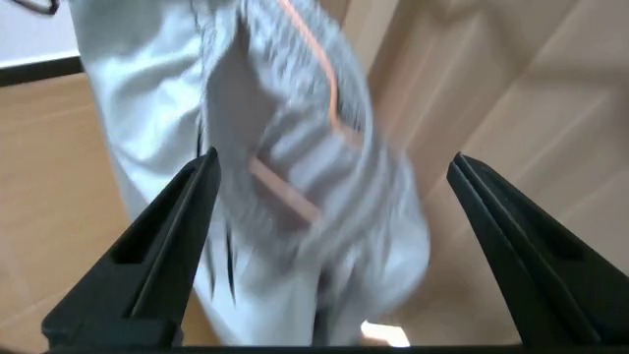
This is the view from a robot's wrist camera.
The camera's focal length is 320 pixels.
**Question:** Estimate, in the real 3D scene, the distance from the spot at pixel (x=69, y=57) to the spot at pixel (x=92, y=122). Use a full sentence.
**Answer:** The 3D distance between the spot at pixel (x=69, y=57) and the spot at pixel (x=92, y=122) comes to 0.4 m.

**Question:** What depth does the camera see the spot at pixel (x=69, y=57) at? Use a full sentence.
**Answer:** The distance between the lens and the spot at pixel (x=69, y=57) is 1.5 m.

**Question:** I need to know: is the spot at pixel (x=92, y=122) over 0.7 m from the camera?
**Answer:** Yes.

